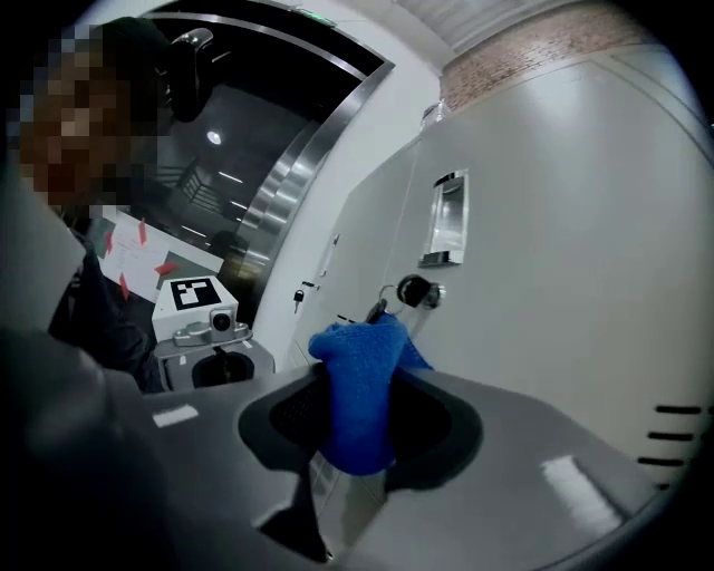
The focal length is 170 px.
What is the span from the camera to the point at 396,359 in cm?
9.3

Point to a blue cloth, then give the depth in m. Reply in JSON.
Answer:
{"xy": [363, 385], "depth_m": 0.081}

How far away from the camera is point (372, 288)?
202 mm

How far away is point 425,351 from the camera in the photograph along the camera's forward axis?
0.113m

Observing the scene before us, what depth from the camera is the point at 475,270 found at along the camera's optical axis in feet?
0.338

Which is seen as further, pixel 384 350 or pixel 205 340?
pixel 205 340

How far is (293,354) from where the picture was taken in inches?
14.48

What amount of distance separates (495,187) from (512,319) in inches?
4.14

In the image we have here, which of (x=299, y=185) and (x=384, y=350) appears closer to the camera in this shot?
(x=384, y=350)

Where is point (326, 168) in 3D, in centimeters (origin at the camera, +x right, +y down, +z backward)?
(-10.9, -37.7, -50.2)

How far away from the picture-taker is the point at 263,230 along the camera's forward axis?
0.405 m

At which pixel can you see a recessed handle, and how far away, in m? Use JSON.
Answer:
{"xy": [449, 218], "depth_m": 0.139}

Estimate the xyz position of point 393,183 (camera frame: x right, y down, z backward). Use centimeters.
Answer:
(5.9, -16.7, -26.2)

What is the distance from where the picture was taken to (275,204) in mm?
415

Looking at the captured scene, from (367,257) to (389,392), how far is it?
0.602 feet

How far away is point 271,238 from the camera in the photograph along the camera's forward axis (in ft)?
1.357

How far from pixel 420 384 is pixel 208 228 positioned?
0.780 m

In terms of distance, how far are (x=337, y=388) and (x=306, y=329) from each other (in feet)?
0.960

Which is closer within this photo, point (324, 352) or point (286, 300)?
point (324, 352)
